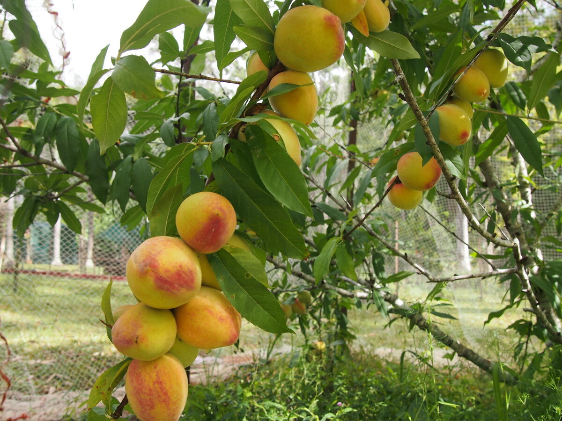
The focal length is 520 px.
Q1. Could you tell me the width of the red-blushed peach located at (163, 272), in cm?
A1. approximately 5.8 cm

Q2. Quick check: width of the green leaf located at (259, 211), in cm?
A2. approximately 3.2 cm

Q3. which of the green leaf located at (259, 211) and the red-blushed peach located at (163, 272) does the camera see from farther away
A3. the green leaf

